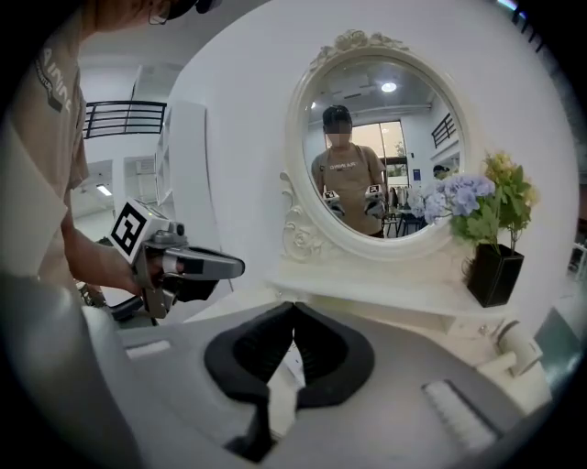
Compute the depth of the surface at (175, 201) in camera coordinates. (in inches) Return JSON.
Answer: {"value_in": 26.6}
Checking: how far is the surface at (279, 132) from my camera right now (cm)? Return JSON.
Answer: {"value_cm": 42.2}
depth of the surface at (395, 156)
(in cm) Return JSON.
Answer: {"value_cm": 29.3}
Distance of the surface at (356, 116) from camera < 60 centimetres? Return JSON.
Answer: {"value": true}
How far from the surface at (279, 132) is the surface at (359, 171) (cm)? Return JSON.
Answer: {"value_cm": 30.7}
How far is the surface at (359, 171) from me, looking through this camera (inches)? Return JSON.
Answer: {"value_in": 13.8}
